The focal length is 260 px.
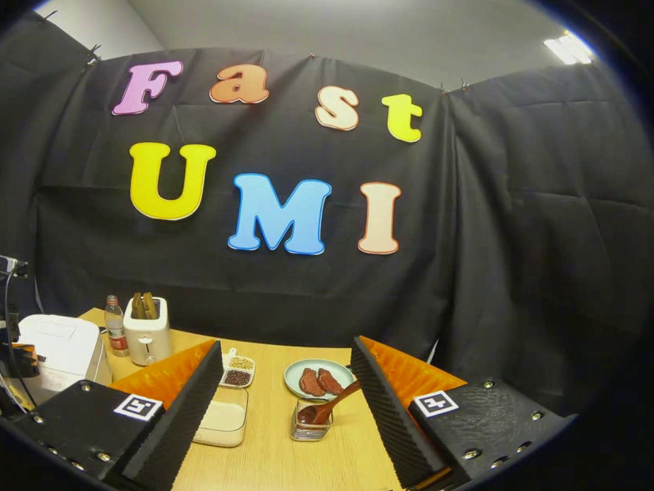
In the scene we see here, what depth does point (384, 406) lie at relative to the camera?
0.09 meters

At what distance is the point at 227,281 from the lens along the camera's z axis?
2.745 feet

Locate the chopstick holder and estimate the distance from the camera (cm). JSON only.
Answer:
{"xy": [312, 421], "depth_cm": 38.4}

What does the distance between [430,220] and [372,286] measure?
1.272 ft

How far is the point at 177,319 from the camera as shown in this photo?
790 millimetres

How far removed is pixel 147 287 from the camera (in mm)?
741

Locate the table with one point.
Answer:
[276,462]

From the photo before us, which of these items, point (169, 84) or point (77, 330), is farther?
point (169, 84)

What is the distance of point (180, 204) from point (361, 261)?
68.7cm

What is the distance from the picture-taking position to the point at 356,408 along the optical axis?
51.9 cm

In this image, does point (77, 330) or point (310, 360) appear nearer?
point (77, 330)

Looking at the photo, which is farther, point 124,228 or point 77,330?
point 124,228

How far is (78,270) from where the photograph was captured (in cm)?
63.2

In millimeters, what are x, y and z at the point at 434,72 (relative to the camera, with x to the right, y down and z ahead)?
(733, -1177, 1134)

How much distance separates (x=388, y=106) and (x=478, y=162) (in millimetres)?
476

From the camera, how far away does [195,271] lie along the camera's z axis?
79.8 centimetres

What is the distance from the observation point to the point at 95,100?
535mm

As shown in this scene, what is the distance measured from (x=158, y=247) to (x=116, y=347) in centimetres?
42.2

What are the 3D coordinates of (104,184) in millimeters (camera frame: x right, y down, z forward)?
(-788, -248, 637)
